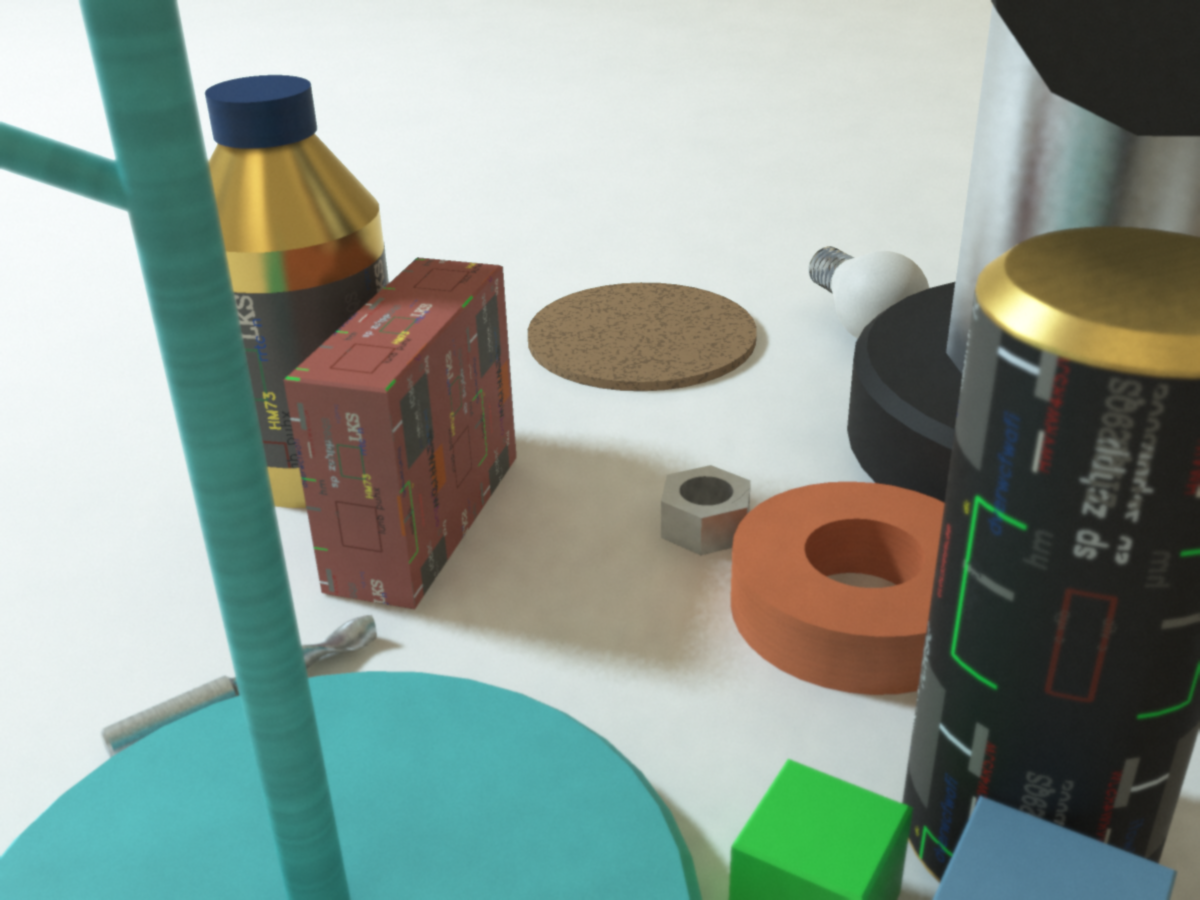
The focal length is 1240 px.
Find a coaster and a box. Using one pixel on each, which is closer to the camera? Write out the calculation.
Coaster: pixel (642, 336), depth: about 48.6 cm
Box: pixel (404, 429), depth: about 32.5 cm
Depths: 32.5 < 48.6
Answer: box
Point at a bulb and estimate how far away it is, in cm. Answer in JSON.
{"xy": [865, 283], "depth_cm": 46.3}
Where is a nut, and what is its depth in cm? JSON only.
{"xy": [700, 520], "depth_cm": 36.0}
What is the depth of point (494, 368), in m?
0.384
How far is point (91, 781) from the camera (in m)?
0.276
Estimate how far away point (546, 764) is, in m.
0.277
